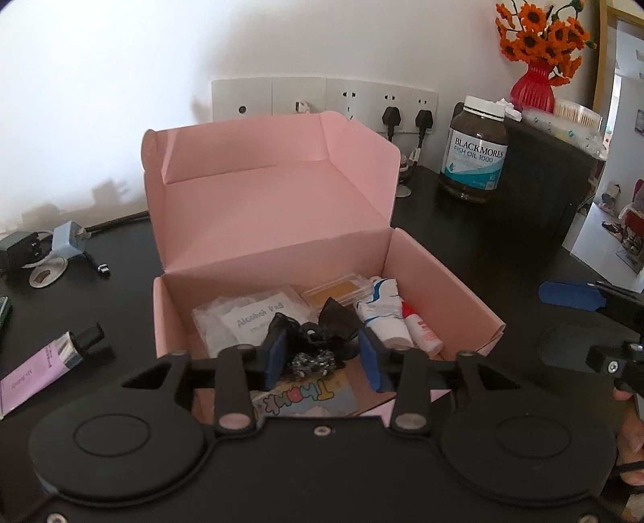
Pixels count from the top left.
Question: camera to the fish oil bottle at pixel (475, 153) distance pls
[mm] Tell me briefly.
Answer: 381 millimetres, roughly.

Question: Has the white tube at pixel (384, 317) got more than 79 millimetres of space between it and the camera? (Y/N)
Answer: Y.

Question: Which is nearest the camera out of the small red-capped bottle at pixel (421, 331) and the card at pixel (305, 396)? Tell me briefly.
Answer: The card, I think.

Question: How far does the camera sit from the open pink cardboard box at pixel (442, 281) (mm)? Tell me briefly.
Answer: Close to 189 millimetres.

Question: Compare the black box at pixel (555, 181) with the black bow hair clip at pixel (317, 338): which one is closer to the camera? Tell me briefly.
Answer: The black bow hair clip is closest.

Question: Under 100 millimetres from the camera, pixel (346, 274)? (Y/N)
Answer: N.

